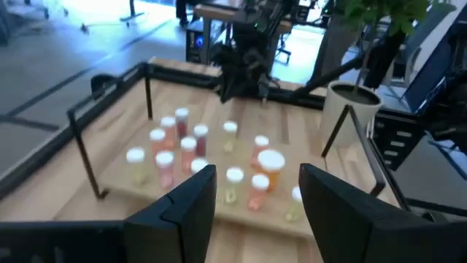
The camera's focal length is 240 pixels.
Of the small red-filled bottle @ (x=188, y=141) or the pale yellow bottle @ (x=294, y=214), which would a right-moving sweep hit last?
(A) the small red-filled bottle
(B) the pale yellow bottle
(B)
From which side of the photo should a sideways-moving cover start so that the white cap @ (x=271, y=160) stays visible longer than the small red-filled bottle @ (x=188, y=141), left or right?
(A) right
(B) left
(B)
